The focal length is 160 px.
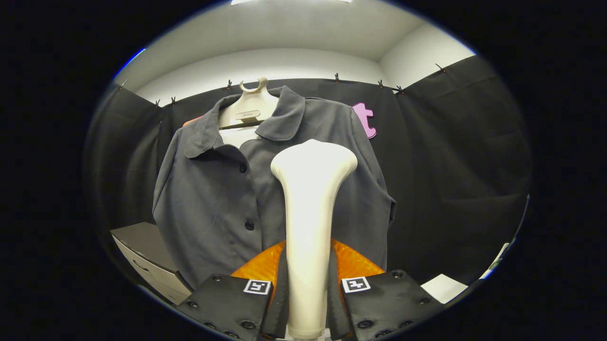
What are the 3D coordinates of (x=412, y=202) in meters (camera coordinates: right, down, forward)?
(0.662, 0.187, 0.811)

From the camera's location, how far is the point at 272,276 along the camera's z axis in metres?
0.08

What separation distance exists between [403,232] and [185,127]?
1175 mm

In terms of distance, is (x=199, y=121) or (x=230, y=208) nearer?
(x=230, y=208)

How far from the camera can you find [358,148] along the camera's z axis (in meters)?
0.24

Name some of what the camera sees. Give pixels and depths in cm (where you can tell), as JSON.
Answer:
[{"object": "garment steamer", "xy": [310, 213], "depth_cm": 11.8}, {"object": "cream hanger", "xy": [251, 106]}, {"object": "grey cabinet", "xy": [147, 260]}, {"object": "dark grey shirt", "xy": [213, 203], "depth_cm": 21.6}]

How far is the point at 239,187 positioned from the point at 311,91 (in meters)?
0.98

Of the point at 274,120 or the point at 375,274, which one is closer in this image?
the point at 375,274

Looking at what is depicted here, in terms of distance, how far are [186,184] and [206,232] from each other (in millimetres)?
105

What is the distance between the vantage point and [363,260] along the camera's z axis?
0.09 meters

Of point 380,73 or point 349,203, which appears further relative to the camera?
point 380,73

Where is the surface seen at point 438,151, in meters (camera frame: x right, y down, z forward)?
(0.800, -0.175, 0.684)

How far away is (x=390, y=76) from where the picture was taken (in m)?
1.17

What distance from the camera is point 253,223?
0.690ft

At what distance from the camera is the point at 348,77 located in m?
1.10

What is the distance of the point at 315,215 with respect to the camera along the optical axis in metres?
0.12

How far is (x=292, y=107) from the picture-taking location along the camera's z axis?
0.25 metres

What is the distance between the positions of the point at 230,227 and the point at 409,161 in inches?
40.76
